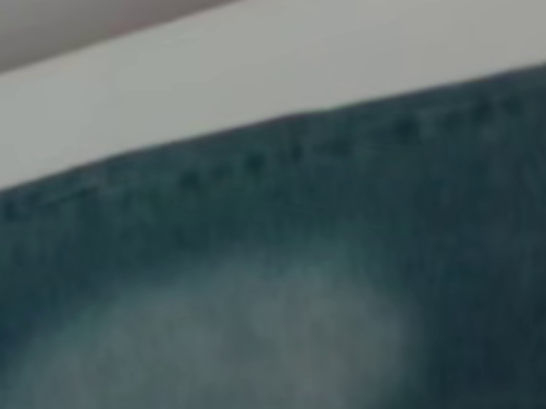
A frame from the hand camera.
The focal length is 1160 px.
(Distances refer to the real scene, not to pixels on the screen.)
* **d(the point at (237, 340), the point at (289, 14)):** 0.160 m
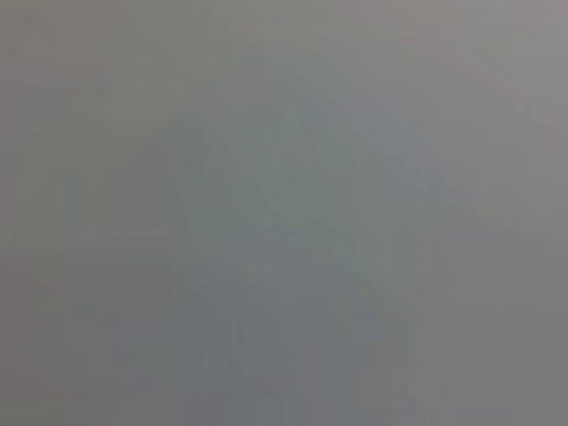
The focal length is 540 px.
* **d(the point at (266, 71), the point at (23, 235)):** 0.162 m
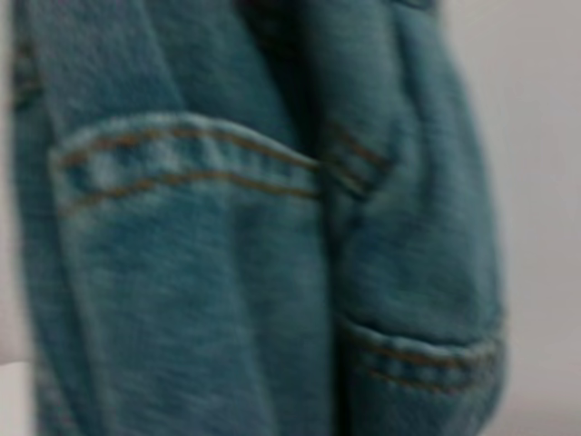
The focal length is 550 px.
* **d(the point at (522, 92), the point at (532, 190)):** 0.062 m
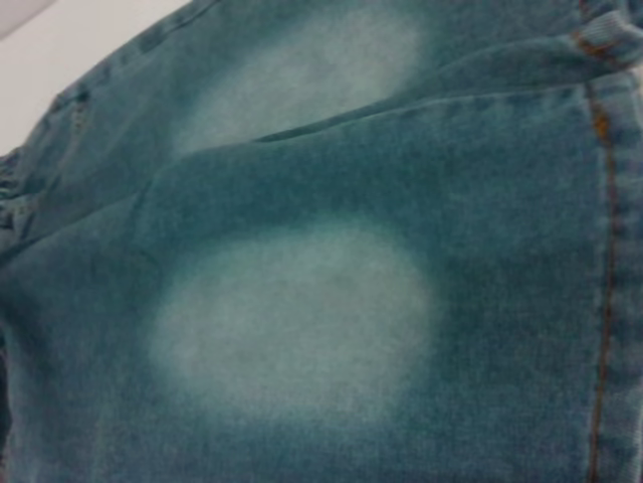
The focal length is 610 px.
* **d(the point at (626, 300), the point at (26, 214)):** 0.427 m
